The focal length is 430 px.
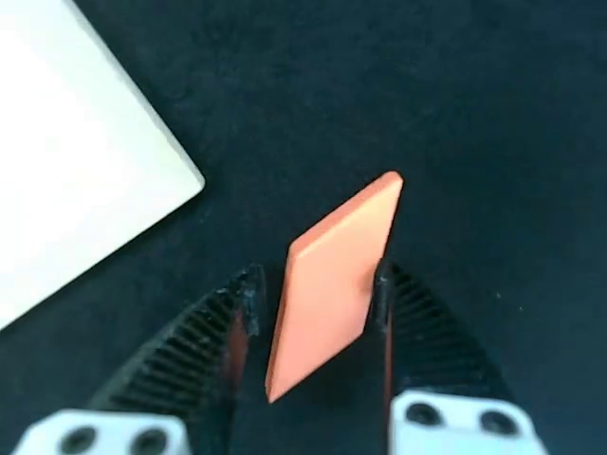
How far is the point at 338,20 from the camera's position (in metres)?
0.108

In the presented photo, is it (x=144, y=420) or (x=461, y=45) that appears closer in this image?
(x=144, y=420)

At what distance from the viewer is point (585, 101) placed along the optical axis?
129 millimetres

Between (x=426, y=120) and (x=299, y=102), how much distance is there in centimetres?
3.7

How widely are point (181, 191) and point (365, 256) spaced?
0.057 m

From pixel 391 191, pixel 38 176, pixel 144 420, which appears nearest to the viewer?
pixel 144 420

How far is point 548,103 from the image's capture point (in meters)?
0.127

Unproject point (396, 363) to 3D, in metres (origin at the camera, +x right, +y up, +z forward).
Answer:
(0.020, -0.029, 0.089)

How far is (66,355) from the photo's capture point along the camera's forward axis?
124 mm

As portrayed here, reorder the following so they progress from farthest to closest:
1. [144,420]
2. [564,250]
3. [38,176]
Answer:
[564,250] → [38,176] → [144,420]

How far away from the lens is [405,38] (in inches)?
4.44

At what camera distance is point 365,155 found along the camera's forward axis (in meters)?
0.121

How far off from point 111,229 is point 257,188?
0.039 meters

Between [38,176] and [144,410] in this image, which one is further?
[38,176]

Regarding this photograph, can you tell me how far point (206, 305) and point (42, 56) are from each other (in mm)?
68

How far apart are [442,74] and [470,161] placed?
27 mm

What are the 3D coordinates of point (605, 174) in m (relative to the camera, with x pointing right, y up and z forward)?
(0.099, 0.015, 0.139)

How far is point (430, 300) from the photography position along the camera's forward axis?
108 millimetres

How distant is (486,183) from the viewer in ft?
0.432

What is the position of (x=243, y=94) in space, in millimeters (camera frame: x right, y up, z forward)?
(-14, 32, 109)

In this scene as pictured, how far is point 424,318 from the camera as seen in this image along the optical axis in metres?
0.102

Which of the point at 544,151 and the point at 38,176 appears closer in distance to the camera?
the point at 38,176

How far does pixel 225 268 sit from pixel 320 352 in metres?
0.043
